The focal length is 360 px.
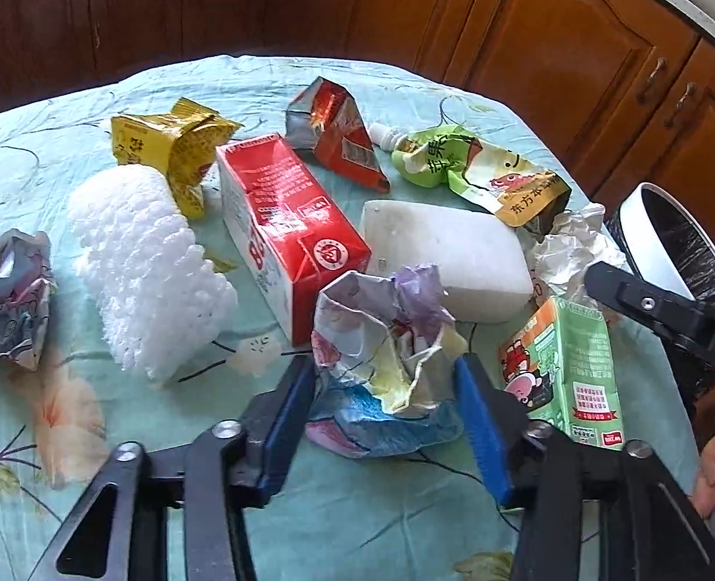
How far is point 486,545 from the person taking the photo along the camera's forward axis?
0.113 metres

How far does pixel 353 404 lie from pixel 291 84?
0.905ft

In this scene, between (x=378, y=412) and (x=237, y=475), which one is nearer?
(x=237, y=475)

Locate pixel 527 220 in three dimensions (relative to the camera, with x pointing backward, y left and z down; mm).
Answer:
(-168, -88, -36)

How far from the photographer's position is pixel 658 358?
0.184 meters

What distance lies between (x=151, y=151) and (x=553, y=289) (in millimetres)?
215

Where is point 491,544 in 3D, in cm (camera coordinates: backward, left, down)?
(-11.3, -5.3, 10.7)

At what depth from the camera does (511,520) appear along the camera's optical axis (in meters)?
0.120

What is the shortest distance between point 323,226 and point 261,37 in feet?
5.100

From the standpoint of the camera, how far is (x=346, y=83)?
0.962 ft

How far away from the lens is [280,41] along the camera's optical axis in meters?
1.142

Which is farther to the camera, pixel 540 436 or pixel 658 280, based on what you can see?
pixel 658 280

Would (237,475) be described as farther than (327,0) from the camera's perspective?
No

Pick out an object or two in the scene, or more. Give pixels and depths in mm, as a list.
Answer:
- table (341, 546): 108 mm
- crumpled colourful paper wad (385, 354): 105 mm

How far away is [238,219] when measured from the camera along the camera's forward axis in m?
0.149

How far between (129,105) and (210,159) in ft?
0.485

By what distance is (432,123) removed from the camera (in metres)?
0.283

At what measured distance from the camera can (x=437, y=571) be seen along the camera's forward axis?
10.6 cm
